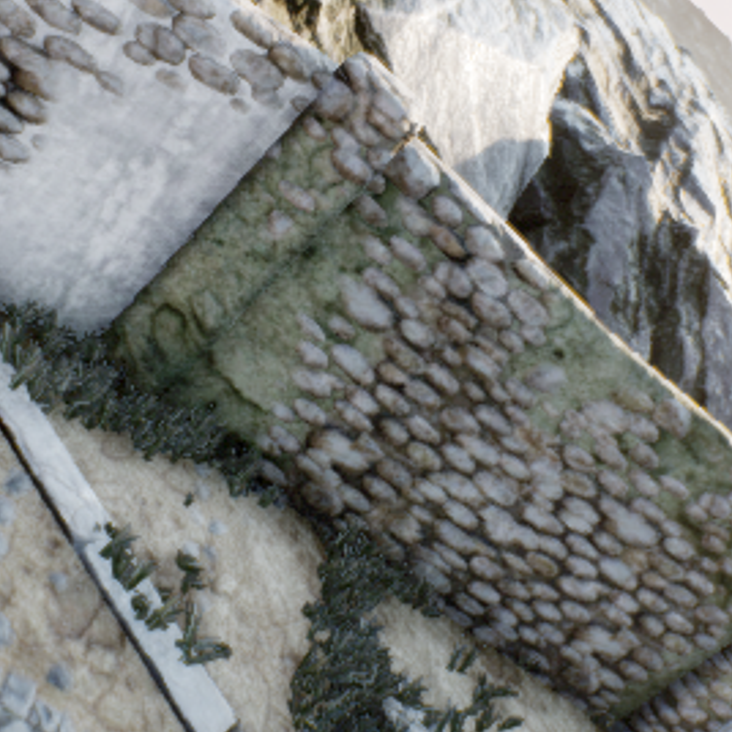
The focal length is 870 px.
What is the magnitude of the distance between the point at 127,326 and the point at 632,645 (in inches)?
220

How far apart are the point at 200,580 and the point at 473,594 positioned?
308 cm

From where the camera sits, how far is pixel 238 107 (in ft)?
19.5

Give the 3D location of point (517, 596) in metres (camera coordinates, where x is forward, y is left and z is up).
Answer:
(8.39, -1.38, -2.03)

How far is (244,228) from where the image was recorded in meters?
6.39

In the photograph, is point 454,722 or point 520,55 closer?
point 454,722

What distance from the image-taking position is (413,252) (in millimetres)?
6569

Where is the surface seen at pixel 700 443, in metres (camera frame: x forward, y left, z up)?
(7.57, -2.81, -0.60)

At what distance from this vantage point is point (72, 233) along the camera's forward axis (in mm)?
6330

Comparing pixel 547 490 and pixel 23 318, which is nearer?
pixel 23 318

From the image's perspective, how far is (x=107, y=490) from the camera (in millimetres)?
6249

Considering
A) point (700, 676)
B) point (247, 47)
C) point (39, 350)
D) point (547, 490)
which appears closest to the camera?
point (247, 47)

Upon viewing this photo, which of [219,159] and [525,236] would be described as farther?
[525,236]

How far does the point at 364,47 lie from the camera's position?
738 centimetres

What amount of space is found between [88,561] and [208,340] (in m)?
1.92

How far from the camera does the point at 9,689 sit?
4770 mm

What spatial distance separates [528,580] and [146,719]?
405 centimetres

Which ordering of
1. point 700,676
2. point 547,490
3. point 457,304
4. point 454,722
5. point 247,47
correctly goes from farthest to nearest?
point 700,676, point 547,490, point 454,722, point 457,304, point 247,47

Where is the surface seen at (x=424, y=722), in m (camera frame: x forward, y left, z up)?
(7.14, -0.44, -2.65)

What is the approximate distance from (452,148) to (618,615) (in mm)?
4744

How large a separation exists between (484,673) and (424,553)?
42.3 inches

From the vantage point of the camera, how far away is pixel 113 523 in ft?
19.7

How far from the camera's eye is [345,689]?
6.51 m
